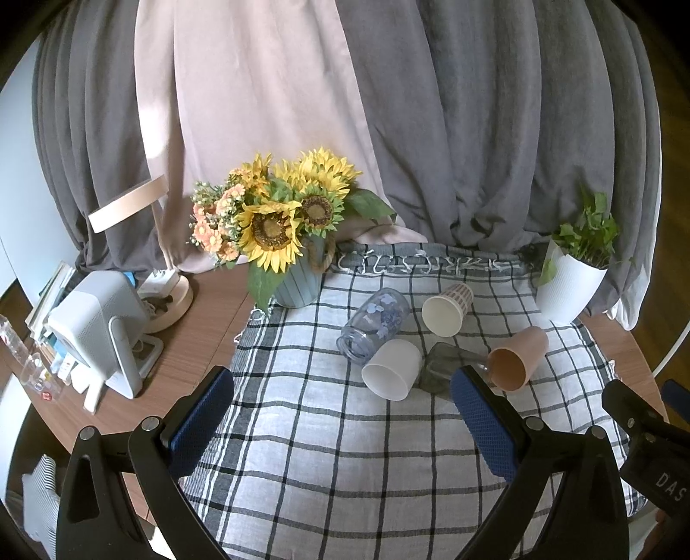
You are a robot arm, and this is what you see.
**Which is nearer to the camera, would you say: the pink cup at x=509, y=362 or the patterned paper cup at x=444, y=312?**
pink cup

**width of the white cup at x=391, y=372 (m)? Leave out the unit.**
0.084

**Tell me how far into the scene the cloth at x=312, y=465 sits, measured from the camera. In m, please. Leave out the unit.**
0.270

